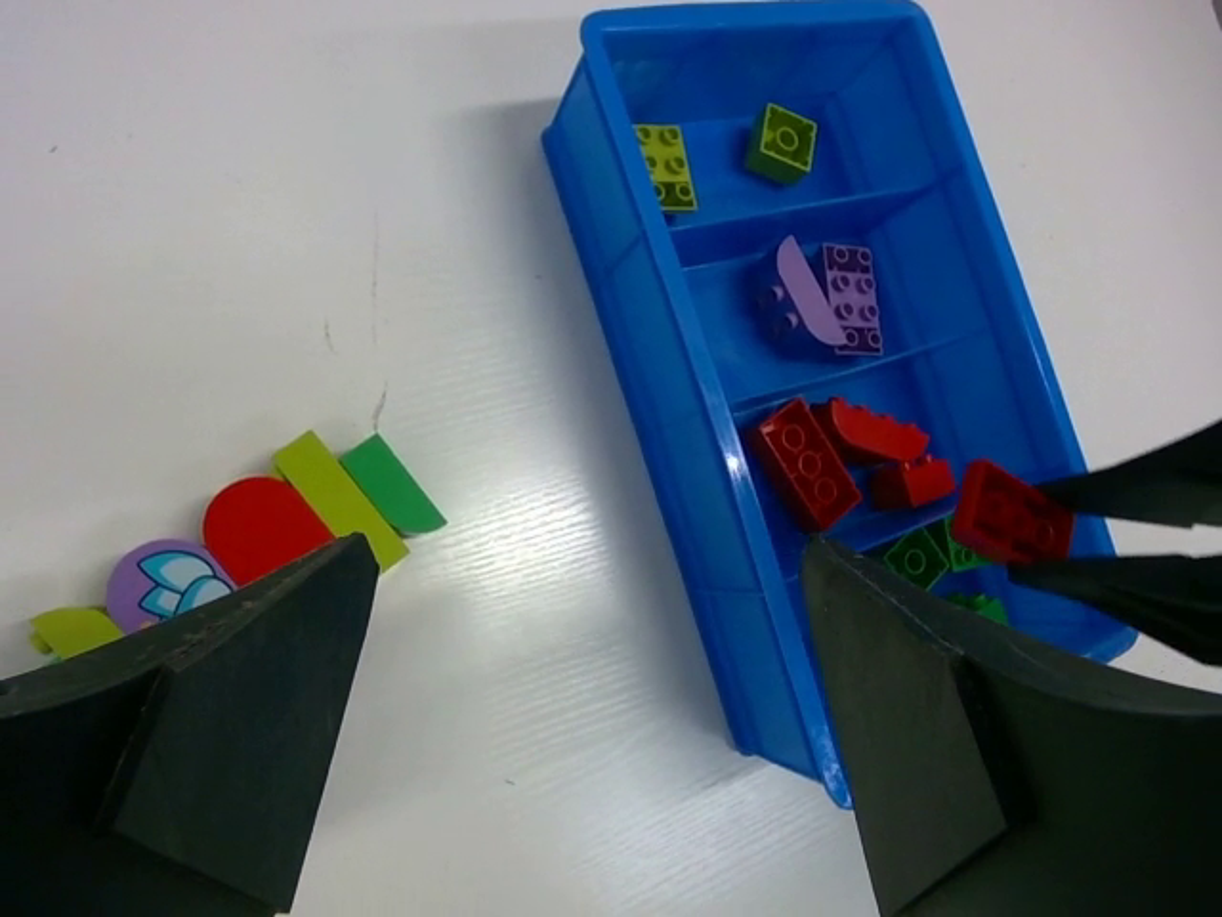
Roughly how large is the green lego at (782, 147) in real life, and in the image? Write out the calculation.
Actual size ≈ 3.9 cm
Opposite edges: (770, 178), (795, 115)
Size in the image = √((795 - 770)² + (178 - 115)²) = 68 px
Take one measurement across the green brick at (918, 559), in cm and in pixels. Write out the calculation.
Actual size ≈ 3.0 cm
Opposite edges: (899, 540), (937, 578)
Size in the image = √((937 - 899)² + (578 - 540)²) = 54 px
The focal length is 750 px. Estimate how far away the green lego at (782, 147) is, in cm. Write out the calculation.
Distance from the camera = focal length × actual size / size in the image = 750 × 3.9 / 68 = 43.0 cm
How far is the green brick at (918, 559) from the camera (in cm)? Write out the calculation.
Distance from the camera = focal length × actual size / size in the image = 750 × 3.0 / 54 = 41.7 cm
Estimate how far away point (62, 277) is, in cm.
30.1
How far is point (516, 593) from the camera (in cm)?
34.6
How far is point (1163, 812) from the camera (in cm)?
5.4
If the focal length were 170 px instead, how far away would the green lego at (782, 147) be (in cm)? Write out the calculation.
Distance from the camera = focal length × actual size / size in the image = 170 × 3.9 / 68 = 9.8 cm
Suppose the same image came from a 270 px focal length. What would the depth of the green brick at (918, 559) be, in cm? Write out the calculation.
Distance from the camera = focal length × actual size / size in the image = 270 × 3.0 / 54 = 15.0 cm
